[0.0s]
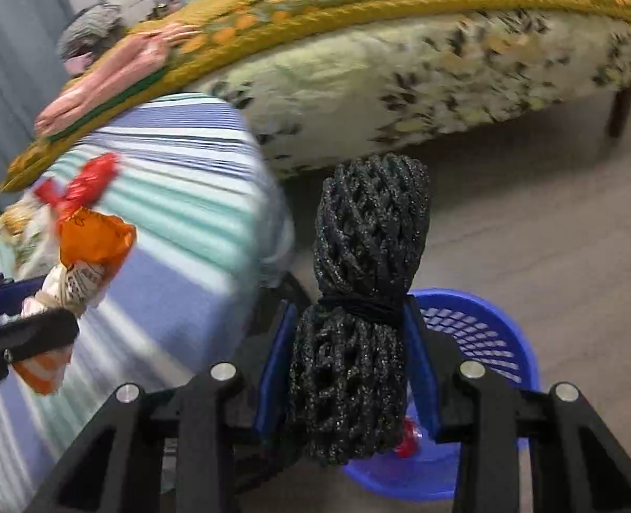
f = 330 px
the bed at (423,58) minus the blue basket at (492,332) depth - 0.104 m
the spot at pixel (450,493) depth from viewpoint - 0.249 m
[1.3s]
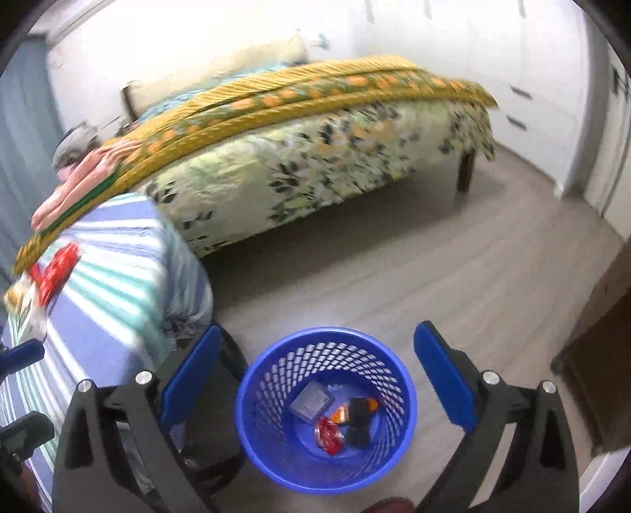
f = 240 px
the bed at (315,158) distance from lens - 0.547 m
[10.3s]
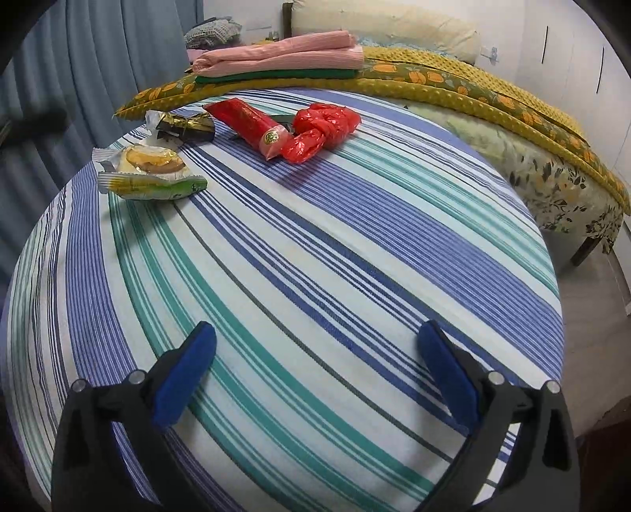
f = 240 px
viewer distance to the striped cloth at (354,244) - 0.145 m
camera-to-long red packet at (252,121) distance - 0.196 m
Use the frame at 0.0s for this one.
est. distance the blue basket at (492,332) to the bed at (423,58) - 0.458 m
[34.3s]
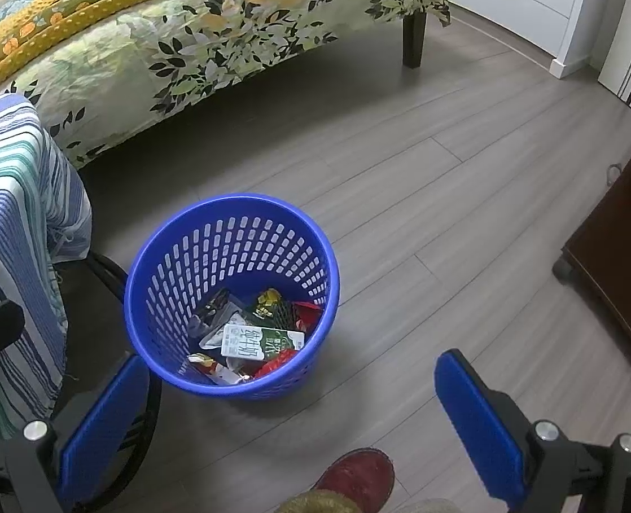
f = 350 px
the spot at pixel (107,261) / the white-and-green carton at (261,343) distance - 0.417 m
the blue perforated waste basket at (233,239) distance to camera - 0.502 m
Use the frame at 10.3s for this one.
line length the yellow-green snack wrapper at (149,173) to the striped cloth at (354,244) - 0.153 m
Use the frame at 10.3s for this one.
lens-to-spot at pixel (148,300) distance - 0.121 m
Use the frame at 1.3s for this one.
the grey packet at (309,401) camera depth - 0.457 m
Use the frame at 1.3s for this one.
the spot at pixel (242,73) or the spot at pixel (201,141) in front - the spot at pixel (201,141)
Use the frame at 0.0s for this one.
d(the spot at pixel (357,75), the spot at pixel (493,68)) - 0.274 m
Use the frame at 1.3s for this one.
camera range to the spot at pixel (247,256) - 0.839 m
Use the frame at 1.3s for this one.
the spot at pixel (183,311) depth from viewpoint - 0.375 m
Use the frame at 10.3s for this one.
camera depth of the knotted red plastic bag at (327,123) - 0.187 m
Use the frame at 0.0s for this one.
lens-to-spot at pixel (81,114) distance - 0.464 m
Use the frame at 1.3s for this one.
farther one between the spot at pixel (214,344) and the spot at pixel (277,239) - the spot at pixel (277,239)
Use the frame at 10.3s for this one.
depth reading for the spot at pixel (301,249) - 0.143 m
